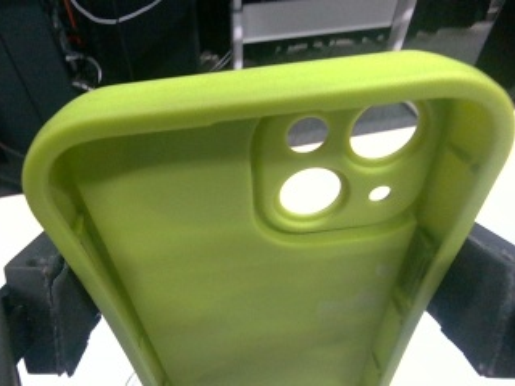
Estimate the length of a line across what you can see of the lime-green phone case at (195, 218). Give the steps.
Real span ≈ 7.9 cm
Endpoints: (37, 218), (473, 218)
Span in the image = 473 - 37 = 436 px
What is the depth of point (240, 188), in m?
0.068
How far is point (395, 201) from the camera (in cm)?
7.5
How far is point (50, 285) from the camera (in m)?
0.067
